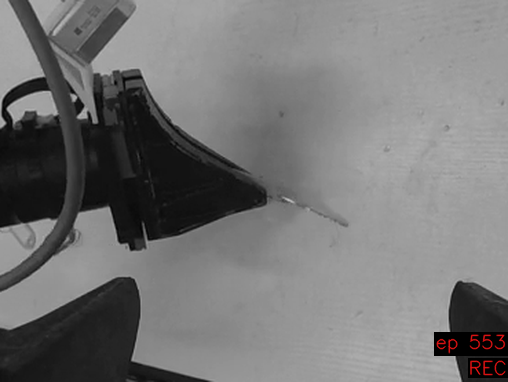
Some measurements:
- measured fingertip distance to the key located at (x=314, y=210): 259 mm
